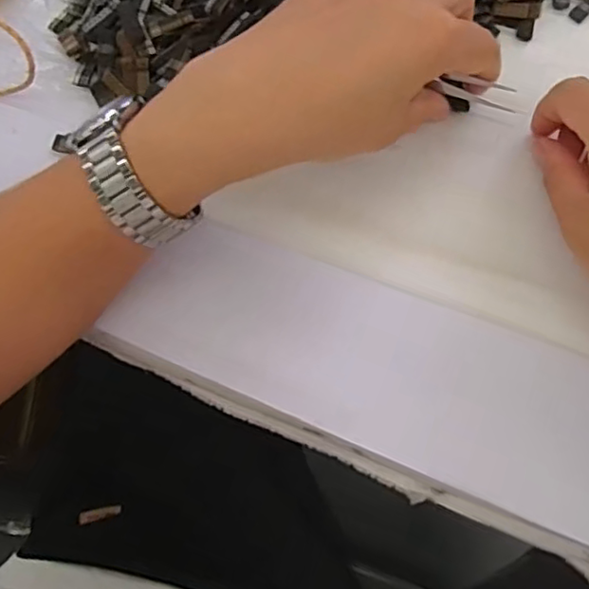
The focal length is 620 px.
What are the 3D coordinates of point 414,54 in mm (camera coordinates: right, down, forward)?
(53, -107, 258)

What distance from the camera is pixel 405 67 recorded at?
0.848ft

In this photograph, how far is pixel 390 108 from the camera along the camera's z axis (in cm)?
26.7

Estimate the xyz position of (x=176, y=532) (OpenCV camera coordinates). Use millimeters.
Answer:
(-82, 165, 499)

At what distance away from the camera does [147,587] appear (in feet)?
1.59

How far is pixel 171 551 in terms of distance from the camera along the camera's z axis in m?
0.50

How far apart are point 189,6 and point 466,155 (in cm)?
19.4

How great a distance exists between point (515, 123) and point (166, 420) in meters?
0.33

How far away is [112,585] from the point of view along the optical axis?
47.8 cm

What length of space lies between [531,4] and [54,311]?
1.043 feet

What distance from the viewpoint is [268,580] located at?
508 millimetres

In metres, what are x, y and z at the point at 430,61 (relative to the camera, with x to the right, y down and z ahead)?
(0.062, -0.106, 0.264)

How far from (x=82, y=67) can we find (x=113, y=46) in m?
0.02

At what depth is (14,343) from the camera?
1.037 feet

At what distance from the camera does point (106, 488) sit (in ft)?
1.58

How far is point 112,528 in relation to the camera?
0.48 meters

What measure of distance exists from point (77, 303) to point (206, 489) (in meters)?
0.23
